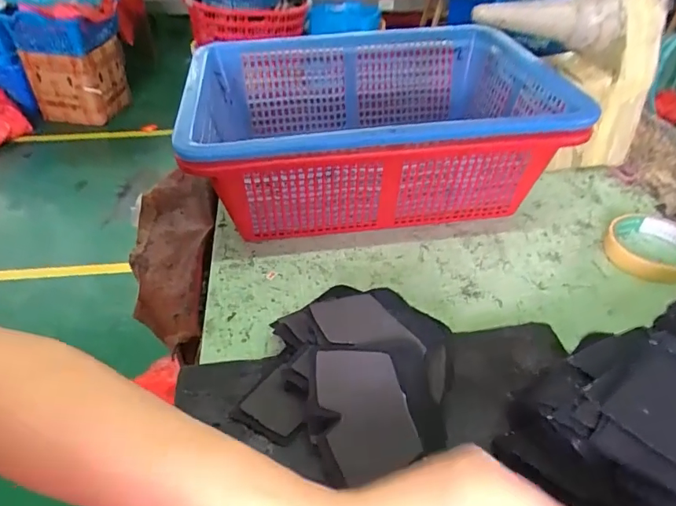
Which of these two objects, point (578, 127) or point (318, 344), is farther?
point (578, 127)

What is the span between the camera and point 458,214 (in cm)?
52.8

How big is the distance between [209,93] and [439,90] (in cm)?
33.0

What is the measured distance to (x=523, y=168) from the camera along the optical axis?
0.486 m

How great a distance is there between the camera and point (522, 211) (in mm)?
550

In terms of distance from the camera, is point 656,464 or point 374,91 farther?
point 374,91

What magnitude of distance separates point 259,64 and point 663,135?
0.519 m

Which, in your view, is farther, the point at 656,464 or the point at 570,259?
the point at 570,259

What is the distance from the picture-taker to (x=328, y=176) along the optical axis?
17.52 inches

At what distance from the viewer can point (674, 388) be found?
0.256 meters

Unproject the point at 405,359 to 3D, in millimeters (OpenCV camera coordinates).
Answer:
(46, 73, 320)

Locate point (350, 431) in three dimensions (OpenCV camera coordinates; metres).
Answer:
(0.008, 0.113, 0.297)

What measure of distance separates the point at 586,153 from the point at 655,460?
0.480 m

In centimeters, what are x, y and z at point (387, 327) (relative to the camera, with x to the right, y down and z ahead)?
(3.6, 5.4, 34.1)

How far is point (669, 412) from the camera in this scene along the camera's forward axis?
9.73 inches

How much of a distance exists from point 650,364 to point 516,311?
170 millimetres

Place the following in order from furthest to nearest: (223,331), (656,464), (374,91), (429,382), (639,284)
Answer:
(374,91) → (639,284) → (223,331) → (429,382) → (656,464)

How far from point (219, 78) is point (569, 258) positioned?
0.481 metres

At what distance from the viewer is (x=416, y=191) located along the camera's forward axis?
0.485 metres

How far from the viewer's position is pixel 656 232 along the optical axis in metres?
0.516

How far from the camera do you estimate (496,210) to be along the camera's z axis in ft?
1.745

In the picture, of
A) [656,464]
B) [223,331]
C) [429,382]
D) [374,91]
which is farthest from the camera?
[374,91]

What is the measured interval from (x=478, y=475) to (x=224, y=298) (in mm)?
300
